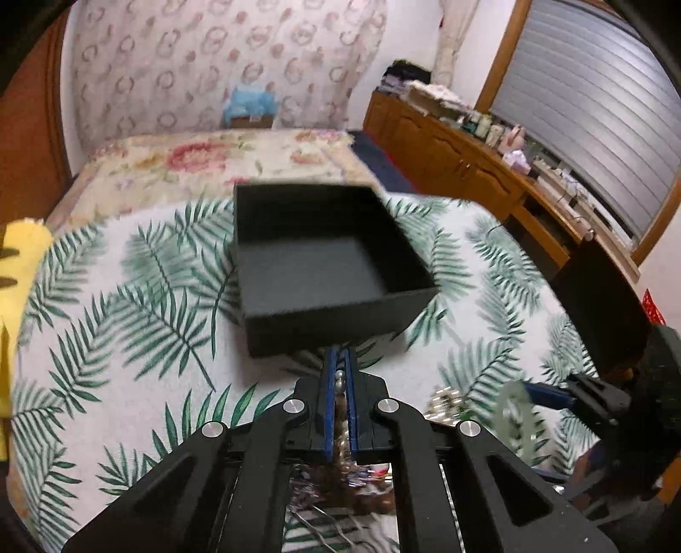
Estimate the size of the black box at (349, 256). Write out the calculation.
Physical span ≈ 14.2 cm
Edge pixels: (237, 272), (412, 248)
Apparent span = sqrt((412 - 237)^2 + (272 - 248)^2) = 177 px
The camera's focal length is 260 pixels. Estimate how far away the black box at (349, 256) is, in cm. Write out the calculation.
Depth = focal length * physical span / apparent span = 260 * 14.2 / 177 = 20.9 cm
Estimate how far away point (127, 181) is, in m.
0.649
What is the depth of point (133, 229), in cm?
20.4
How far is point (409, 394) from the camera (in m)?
0.178
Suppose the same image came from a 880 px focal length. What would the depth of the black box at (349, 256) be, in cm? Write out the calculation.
Depth = focal length * physical span / apparent span = 880 * 14.2 / 177 = 70.6 cm
